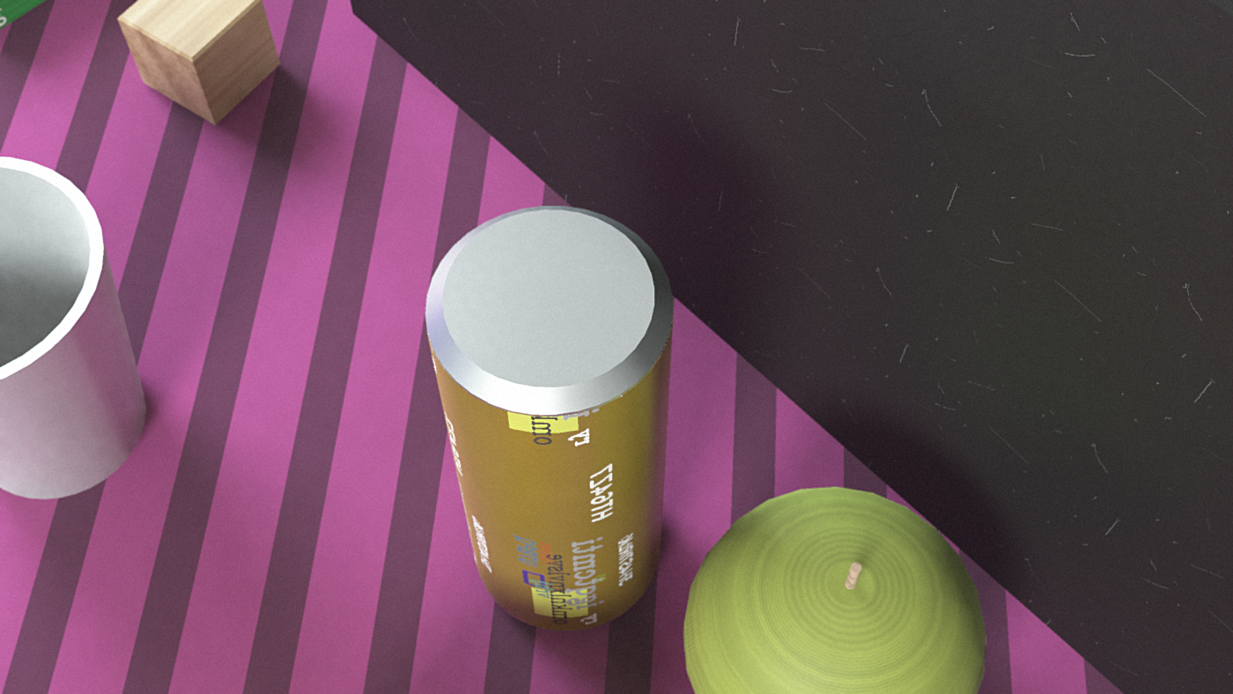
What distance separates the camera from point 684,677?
414 millimetres

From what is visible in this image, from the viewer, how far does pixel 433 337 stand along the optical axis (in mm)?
318

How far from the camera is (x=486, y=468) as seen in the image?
1.117ft

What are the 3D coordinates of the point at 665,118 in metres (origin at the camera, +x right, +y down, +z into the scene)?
(0.013, -0.062, 0.411)

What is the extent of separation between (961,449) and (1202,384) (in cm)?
9.8

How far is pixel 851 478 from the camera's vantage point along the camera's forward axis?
17.54 inches

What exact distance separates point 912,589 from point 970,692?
0.031 metres

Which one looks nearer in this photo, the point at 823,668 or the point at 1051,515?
the point at 823,668

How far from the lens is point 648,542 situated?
1.298 feet

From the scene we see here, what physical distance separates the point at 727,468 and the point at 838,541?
0.293ft

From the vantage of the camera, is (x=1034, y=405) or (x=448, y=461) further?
(x=448, y=461)

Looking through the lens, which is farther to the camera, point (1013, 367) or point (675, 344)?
point (675, 344)

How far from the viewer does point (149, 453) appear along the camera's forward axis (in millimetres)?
451

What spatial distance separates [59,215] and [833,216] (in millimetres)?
209

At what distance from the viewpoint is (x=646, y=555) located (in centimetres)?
40.1

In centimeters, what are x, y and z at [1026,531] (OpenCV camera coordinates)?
(10.8, 4.9, 39.8)

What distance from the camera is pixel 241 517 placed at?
17.31 inches

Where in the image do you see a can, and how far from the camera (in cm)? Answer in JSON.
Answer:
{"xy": [557, 409], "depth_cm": 30.9}
